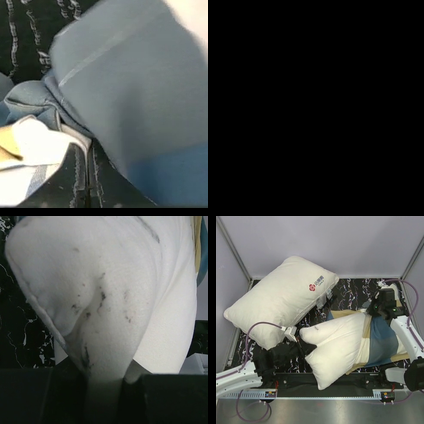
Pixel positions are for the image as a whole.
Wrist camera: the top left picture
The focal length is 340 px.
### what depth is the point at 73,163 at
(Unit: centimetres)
~11.1 centimetres

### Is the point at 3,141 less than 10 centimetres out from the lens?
no

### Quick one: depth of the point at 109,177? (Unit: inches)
~3.9 inches

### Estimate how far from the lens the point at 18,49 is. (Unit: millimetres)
~337 millimetres

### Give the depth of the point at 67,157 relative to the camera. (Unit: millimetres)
~119 millimetres

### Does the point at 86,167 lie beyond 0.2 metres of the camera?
no

